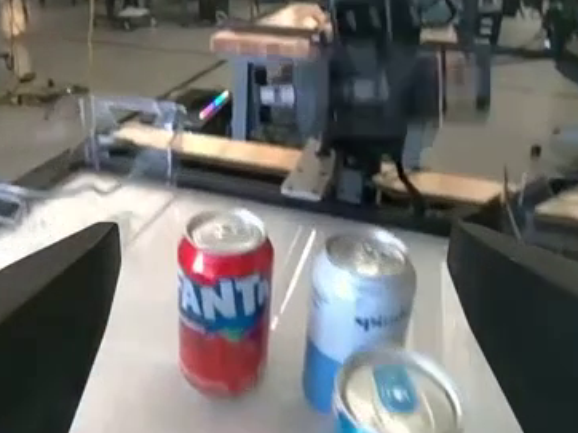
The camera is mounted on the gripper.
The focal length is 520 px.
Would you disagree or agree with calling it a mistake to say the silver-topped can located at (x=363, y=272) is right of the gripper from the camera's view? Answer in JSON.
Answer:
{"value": "disagree"}
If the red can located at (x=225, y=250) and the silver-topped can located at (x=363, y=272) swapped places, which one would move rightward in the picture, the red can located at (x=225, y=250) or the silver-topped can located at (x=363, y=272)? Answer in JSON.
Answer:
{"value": "the red can"}
